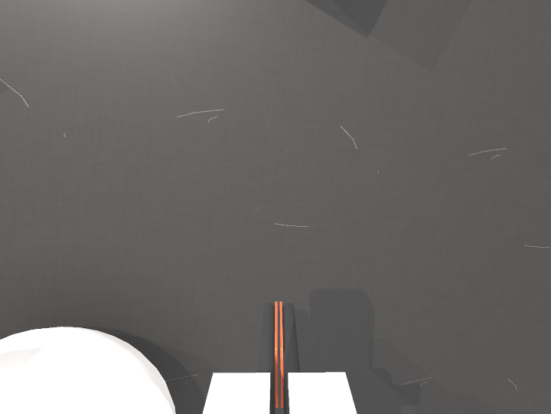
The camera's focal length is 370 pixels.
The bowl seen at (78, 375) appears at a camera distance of 20.1 centimetres.
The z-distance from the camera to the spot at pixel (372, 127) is 18.5 centimetres.
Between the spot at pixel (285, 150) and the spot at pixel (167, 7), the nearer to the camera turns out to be the spot at pixel (167, 7).
